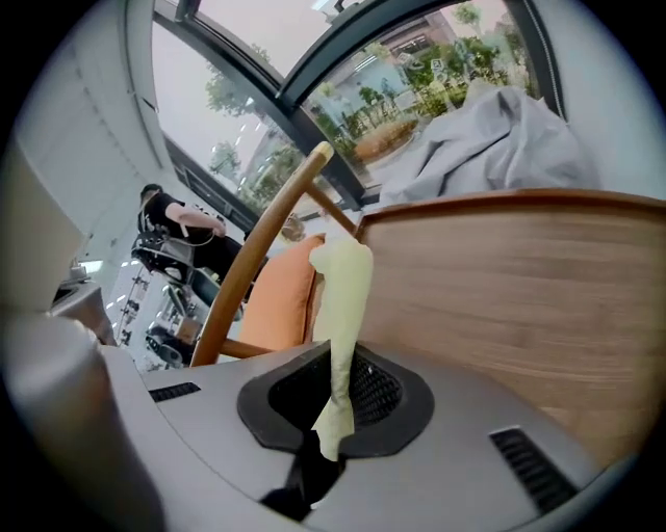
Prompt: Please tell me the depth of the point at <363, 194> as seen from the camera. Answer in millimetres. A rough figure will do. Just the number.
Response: 835

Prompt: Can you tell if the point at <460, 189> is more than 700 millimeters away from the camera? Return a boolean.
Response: false

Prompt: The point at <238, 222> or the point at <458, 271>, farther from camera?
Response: point at <238, 222>

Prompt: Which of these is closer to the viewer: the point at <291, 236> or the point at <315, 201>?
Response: point at <315, 201>

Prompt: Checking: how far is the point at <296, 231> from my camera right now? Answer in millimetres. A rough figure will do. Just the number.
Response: 1140

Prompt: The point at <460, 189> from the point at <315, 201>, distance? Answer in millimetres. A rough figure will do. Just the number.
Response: 358

